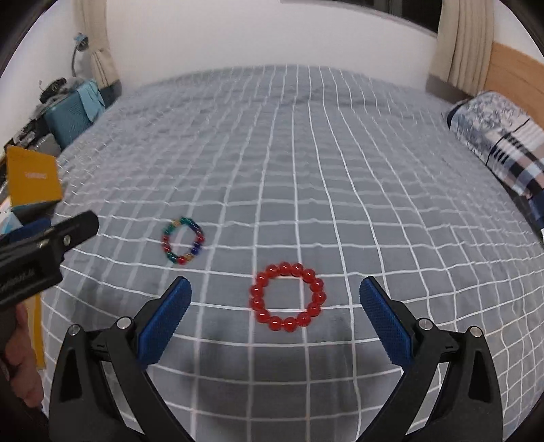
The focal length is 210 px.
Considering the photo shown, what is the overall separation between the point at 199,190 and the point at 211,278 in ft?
0.518

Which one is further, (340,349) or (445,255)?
(445,255)

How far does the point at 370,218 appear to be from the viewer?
0.865ft

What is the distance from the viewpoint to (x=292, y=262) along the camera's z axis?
0.221m

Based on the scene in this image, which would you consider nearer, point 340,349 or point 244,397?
point 244,397

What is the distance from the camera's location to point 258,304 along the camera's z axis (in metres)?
0.188

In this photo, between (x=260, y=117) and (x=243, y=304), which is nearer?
(x=243, y=304)

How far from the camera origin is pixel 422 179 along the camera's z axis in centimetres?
33.5

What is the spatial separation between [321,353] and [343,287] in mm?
72

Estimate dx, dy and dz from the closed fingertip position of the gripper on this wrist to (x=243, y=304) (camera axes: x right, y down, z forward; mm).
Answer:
(-35, 43, 62)

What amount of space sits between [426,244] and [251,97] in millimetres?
675

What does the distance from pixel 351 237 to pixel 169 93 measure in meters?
0.916

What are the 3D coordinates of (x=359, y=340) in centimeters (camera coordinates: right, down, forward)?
(7.6, 11.1, 16.4)

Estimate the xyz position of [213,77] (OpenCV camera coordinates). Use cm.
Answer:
(-29.3, -65.5, 75.1)

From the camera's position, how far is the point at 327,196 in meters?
0.296

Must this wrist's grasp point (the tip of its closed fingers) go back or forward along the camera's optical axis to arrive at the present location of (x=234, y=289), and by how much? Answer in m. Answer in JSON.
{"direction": "forward", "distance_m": 0.072}

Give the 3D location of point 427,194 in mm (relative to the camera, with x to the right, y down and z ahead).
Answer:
(264, -47, 302)

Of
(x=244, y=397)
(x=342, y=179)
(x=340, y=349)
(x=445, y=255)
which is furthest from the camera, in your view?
(x=342, y=179)

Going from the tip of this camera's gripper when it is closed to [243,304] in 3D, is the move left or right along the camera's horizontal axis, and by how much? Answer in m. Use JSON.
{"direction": "left", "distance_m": 0.034}

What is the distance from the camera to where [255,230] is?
25.2 centimetres

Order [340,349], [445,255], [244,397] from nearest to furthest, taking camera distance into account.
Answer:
1. [244,397]
2. [340,349]
3. [445,255]

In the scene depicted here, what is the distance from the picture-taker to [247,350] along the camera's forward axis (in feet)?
0.528

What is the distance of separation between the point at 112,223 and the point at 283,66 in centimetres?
89.6

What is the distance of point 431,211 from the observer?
27.3cm

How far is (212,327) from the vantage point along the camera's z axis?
173 mm

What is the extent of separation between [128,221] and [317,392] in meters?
0.325

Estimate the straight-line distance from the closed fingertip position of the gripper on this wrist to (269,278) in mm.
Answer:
85
